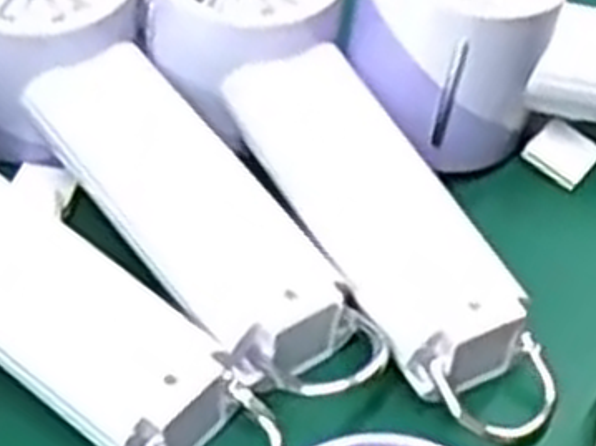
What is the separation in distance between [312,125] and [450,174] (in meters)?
0.053

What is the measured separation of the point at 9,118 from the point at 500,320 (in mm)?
168

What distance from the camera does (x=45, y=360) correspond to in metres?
0.342

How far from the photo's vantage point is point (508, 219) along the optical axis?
0.421m

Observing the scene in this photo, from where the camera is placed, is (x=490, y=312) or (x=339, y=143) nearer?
(x=490, y=312)

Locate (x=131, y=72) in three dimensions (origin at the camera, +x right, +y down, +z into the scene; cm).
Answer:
(-5.0, -4.6, 40.3)

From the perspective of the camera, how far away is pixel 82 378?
33.8 cm

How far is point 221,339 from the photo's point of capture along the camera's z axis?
0.353 meters

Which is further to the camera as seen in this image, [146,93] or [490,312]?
[146,93]

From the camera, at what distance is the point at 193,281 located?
36.7 centimetres

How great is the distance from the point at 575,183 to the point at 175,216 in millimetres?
135

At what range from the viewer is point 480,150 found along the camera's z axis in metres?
0.425

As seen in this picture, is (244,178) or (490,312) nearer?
(490,312)

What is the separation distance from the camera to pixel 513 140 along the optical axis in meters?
0.424

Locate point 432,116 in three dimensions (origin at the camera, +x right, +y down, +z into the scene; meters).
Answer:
(0.042, -0.033, 0.407)

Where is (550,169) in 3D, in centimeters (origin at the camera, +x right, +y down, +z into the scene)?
(8.2, -1.7, 42.4)

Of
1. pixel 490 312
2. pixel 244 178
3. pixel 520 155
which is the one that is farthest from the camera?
pixel 520 155

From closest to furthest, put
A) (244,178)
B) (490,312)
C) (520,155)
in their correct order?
(490,312), (244,178), (520,155)

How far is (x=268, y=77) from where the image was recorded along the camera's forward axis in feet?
1.328

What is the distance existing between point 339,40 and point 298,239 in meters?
0.075

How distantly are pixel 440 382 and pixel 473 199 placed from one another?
0.089 m

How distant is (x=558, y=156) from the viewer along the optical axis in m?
0.430

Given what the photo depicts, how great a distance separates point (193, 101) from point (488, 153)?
97 mm
